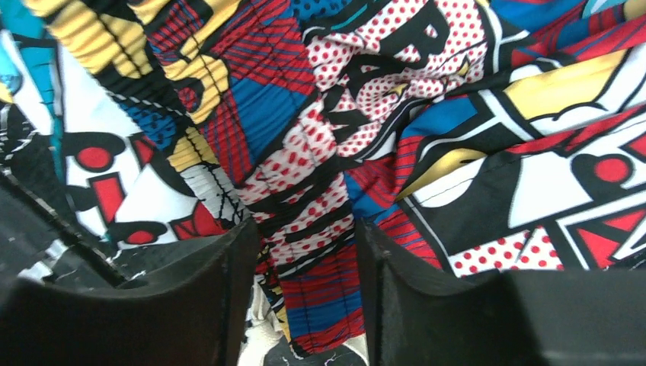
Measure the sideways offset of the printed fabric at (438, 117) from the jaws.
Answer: Around 5.3 centimeters right.
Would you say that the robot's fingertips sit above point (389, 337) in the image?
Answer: Yes.
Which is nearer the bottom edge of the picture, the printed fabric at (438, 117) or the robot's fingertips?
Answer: The robot's fingertips are closer to the bottom edge than the printed fabric at (438, 117).
